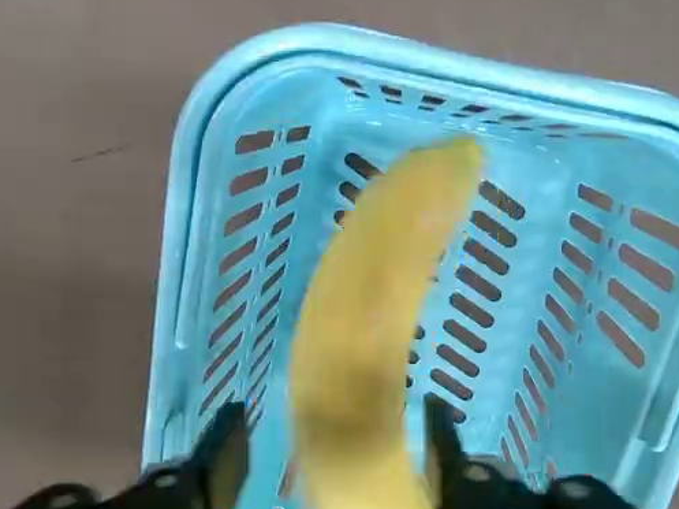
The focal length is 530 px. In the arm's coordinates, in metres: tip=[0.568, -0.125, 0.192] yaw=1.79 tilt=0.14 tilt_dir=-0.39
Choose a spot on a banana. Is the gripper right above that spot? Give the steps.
Banana: at (368, 498)
Where the gripper would land: (345, 394)
Offset right in the image: about 0.008 m
Offset up in the image: about -0.027 m
Image right, in the arm's axes = (cos(yaw), sin(yaw)) = (cos(1.79), sin(1.79)) = (-0.217, 0.976)
Image up, in the arm's axes = (-sin(yaw), cos(yaw)) = (-0.976, -0.217)
Move = offset right * image right + offset up * image up = 0.008 * (-0.217, 0.976) + (-0.027) * (-0.976, -0.217) = (0.025, 0.014) m
New position = tip + move = (0.568, -0.125) + (0.025, 0.014) = (0.593, -0.111) m
Distance to move = sqrt(0.025^2 + 0.014^2) = 0.029 m
Lined up (within 0.02 m)? 0.029 >= 0.02, so no
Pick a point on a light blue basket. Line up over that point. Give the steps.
Light blue basket: at (589, 304)
Where the gripper would land: (345, 394)
Offset right in the image: about 0.109 m
Offset up in the image: about -0.006 m (measured in the arm's xy plane; from this camera angle, the point appears above the landing spot)
Image right, in the arm's axes = (cos(yaw), sin(yaw)) = (cos(1.79), sin(1.79)) = (-0.217, 0.976)
Image up, in the arm's axes = (-sin(yaw), cos(yaw)) = (-0.976, -0.217)
Move = offset right * image right + offset up * image up = 0.109 * (-0.217, 0.976) + (-0.006) * (-0.976, -0.217) = (-0.018, 0.108) m
New position = tip + move = (0.568, -0.125) + (-0.018, 0.108) = (0.550, -0.017) m
Distance to move = sqrt((-0.018)^2 + 0.108^2) = 0.109 m
Lined up before moving (within 0.02 m)? 0.109 >= 0.02, so no
